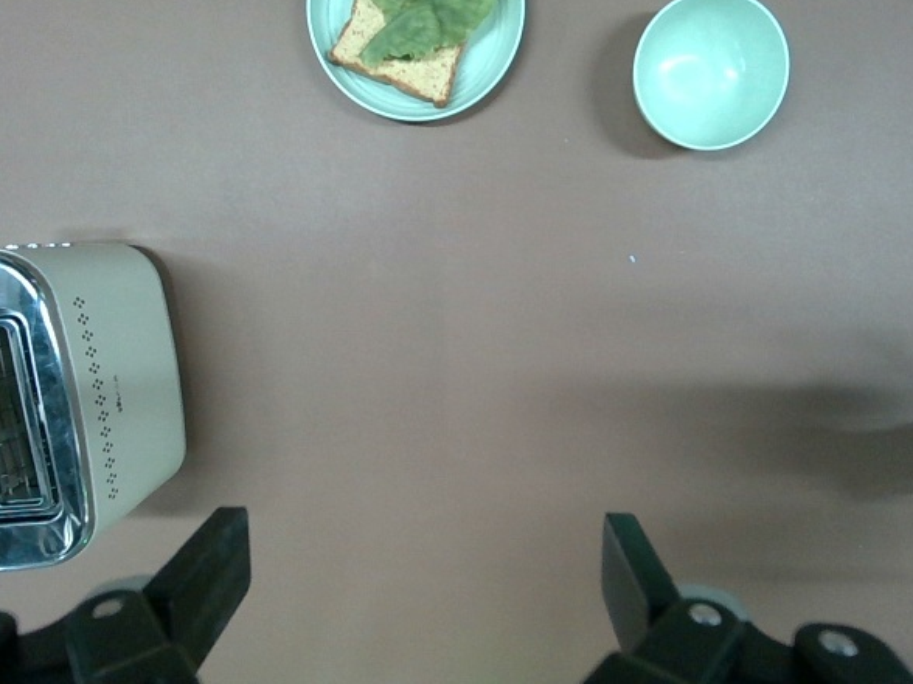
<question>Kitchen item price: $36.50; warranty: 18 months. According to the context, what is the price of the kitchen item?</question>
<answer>The kitchen item costs $36.50.</answer>
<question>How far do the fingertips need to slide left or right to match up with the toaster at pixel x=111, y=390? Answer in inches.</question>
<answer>Left by 11.1 inches</answer>
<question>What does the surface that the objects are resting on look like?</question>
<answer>It is a plain, smooth, greyish-brown surface.</answer>
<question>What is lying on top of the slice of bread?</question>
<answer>A green leaf, like lettuce</answer>
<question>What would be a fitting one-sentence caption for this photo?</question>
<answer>A robot gripper hovers near a toaster, an empty bowl and a plate of bread with a green leaf.</answer>
